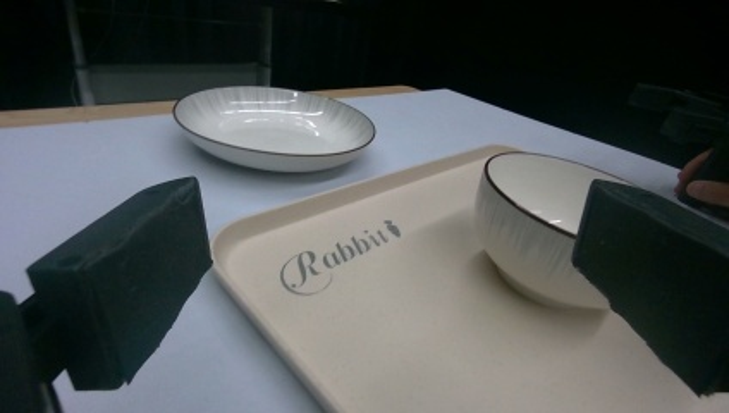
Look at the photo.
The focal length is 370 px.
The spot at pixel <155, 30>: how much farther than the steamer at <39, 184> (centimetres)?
I don't see the steamer anywhere in the frame.

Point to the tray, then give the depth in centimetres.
<404, 317>, 19.4 centimeters

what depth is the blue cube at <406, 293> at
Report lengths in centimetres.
The camera can't see the blue cube from here.

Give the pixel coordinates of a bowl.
<535, 226>

